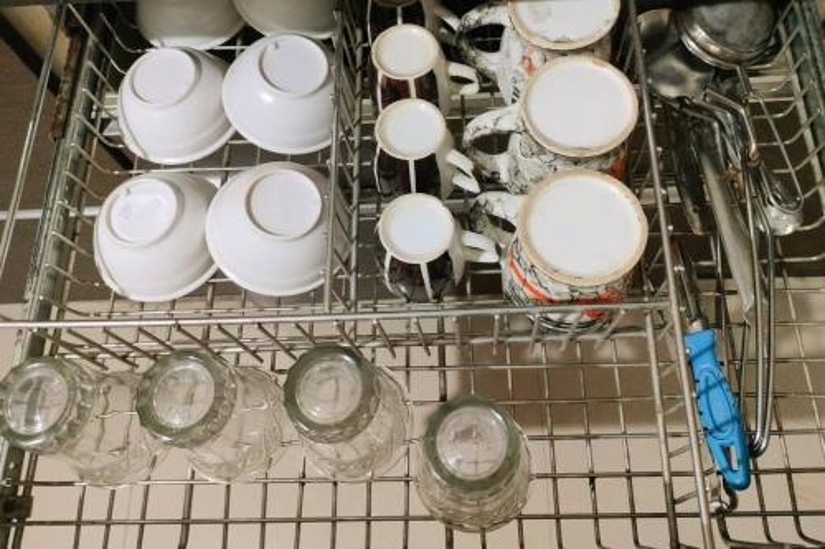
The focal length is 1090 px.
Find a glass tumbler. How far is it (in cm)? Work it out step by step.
Position in the image: (213, 414)
Opposite edges: (144, 375), (281, 452)
Apparent size = √((281 − 144)² + (452 − 375)²) = 157 px
Actual size ≈ 10.3 cm
Depth = focal length × actual size / apparent size = 1090 × 10.3 / 157 = 71.5 cm
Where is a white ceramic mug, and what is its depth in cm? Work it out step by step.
Position in the image: (560, 124)
Opposite edges: (476, 162), (634, 89)
Apparent size = √((634 − 476)² + (162 − 89)²) = 174 px
Actual size ≈ 11.8 cm
Depth = focal length × actual size / apparent size = 1090 × 11.8 / 174 = 73.9 cm
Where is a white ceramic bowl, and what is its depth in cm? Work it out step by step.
Position in the image: (271, 228)
Opposite edges: (264, 294), (278, 162)
Apparent size = √((278 − 264)² + (294 − 162)²) = 133 px
Actual size ≈ 9.8 cm
Depth = focal length × actual size / apparent size = 1090 × 9.8 / 133 = 80.3 cm
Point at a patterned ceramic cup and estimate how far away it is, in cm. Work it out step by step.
Position in the image: (566, 243)
Opposite edges: (471, 220), (637, 261)
Apparent size = √((637 − 471)² + (261 − 220)²) = 171 px
Actual size ≈ 11.2 cm
Depth = focal length × actual size / apparent size = 1090 × 11.2 / 171 = 71.4 cm
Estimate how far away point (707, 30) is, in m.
0.824
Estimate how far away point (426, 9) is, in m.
0.841
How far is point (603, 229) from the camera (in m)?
0.706
